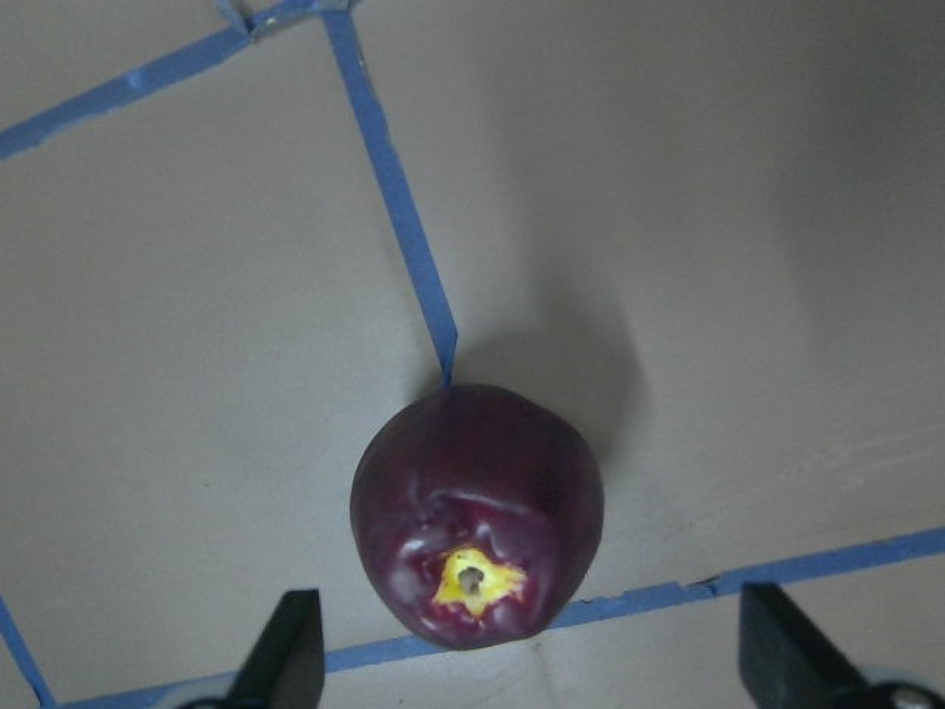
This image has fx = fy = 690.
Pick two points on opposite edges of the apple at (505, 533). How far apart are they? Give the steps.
True size ≈ 7.7 cm
Endpoints: (360, 461), (586, 574)
Size in pixels = √((586 - 360)² + (574 - 461)²) = 253 px
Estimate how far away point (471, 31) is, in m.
0.22
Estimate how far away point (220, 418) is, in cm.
27.0
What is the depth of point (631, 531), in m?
0.25
